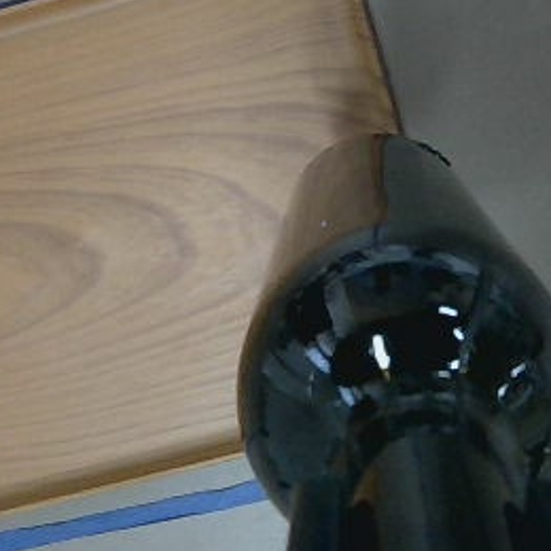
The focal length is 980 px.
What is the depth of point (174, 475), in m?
0.467
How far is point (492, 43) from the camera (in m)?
0.436
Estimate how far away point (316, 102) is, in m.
0.440
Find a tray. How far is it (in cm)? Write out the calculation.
Location: (3, 219)
Endpoints: (11, 6), (149, 474)
Apparent span = sqrt((149 - 11)^2 + (474 - 6)^2) = 488 px
Real span: about 22.7 cm
Depth = focal length * real span / apparent span = 980 * 22.7 / 488 = 45.6 cm
